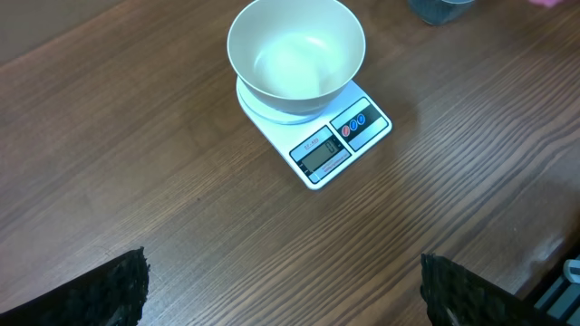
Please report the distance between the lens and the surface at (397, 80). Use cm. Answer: 45.3 cm from the camera.
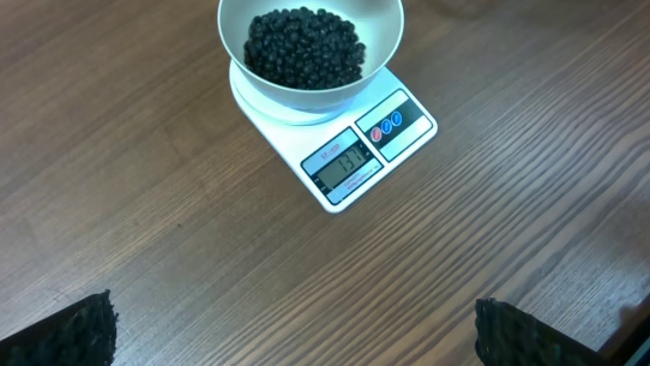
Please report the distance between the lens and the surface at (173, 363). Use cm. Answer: 34.3 cm from the camera.
